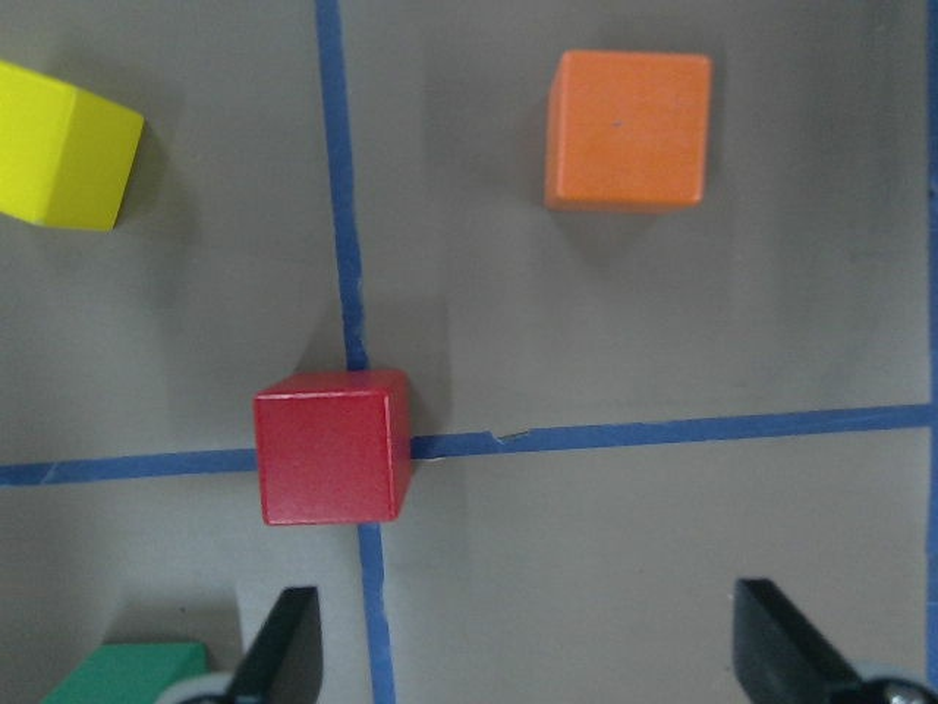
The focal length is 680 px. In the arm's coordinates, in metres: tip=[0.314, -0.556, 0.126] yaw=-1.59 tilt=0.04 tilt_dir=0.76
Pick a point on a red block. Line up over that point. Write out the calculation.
Red block: at (333, 429)
Going straight down, the gripper lands at: (510, 469)
Offset right in the image ~ -0.064 m
Offset up in the image ~ 0.028 m
Image right, in the arm's axes = (cos(yaw), sin(yaw)) = (cos(-1.59), sin(-1.59)) = (-0.019, -1.000)
Image up, in the arm's axes = (-sin(yaw), cos(yaw)) = (1.000, -0.019)
Move = offset right * image right + offset up * image up = -0.064 * (-0.019, -1.000) + 0.028 * (1.000, -0.019) = (0.029, 0.063) m
New position = tip + move = (0.314, -0.556) + (0.029, 0.063) = (0.343, -0.493) m
Length of the move = sqrt(0.029**2 + 0.063**2) = 0.069 m
Lined up already (within 0.02 m)? 0.069 >= 0.02, so no
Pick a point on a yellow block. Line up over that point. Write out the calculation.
Yellow block: at (69, 140)
Going straight down, the gripper lands at: (510, 469)
Offset right in the image ~ -0.152 m
Offset up in the image ~ 0.129 m
Image right, in the arm's axes = (cos(yaw), sin(yaw)) = (cos(-1.59), sin(-1.59)) = (-0.019, -1.000)
Image up, in the arm's axes = (-sin(yaw), cos(yaw)) = (1.000, -0.019)
Move = offset right * image right + offset up * image up = -0.152 * (-0.019, -1.000) + 0.129 * (1.000, -0.019) = (0.132, 0.150) m
New position = tip + move = (0.314, -0.556) + (0.132, 0.150) = (0.446, -0.406) m
Length of the move = sqrt(0.132**2 + 0.150**2) = 0.200 m
Lined up already (within 0.02 m)? 0.200 >= 0.02, so no
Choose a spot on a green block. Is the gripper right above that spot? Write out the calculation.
Green block: at (128, 673)
Going straight down, the gripper lands at: (510, 469)
Offset right in the image ~ -0.159 m
Offset up in the image ~ -0.079 m
Image right, in the arm's axes = (cos(yaw), sin(yaw)) = (cos(-1.59), sin(-1.59)) = (-0.019, -1.000)
Image up, in the arm's axes = (-sin(yaw), cos(yaw)) = (1.000, -0.019)
Move = offset right * image right + offset up * image up = -0.159 * (-0.019, -1.000) + (-0.079) * (1.000, -0.019) = (-0.076, 0.161) m
New position = tip + move = (0.314, -0.556) + (-0.076, 0.161) = (0.238, -0.395) m
Length of the move = sqrt((-0.076)**2 + 0.161**2) = 0.178 m
Lined up (within 0.02 m)? 0.178 >= 0.02, so no
